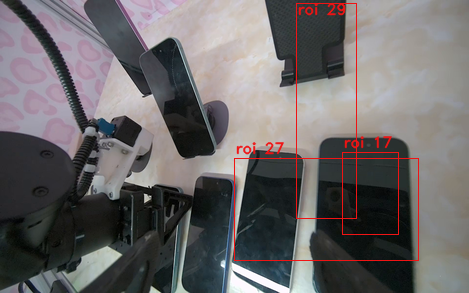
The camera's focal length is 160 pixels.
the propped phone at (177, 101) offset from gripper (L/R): 2.9 in to the left
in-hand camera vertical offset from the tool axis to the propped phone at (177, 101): 1.5 in up
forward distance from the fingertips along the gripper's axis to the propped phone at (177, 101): 6.6 in
